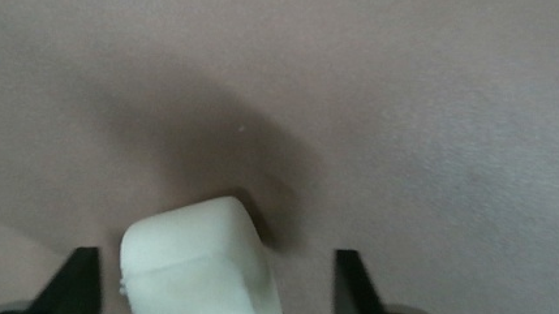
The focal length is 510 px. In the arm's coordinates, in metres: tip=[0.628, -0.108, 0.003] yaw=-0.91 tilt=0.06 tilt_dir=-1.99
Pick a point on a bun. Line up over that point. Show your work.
Bun: pixel (209, 306)
Going straight down, the gripper lands at: (216, 287)
Error right in the picture ≈ 0.000 m
Error up in the picture ≈ 0.008 m (measured parallel to the ground, though from here the point appears below the landing spot)
Picture right, in the arm's axes = (cos(yaw), sin(yaw)) = (cos(-0.91), sin(-0.91)) = (0.614, -0.790)
Picture up, in the arm's axes = (-sin(yaw), cos(yaw)) = (0.790, 0.614)
Move = error right · picture right + error up · picture up = 0.000 · (0.614, -0.790) + 0.008 · (0.790, 0.614) = (0.006, 0.005) m
Goal = tip + move = (0.628, -0.108) + (0.006, 0.005) = (0.634, -0.103) m
Distance to move = √(0.006² + 0.005²) = 0.008 m
Lined up before the move (within 0.02 m)? 0.008 < 0.02, so yes
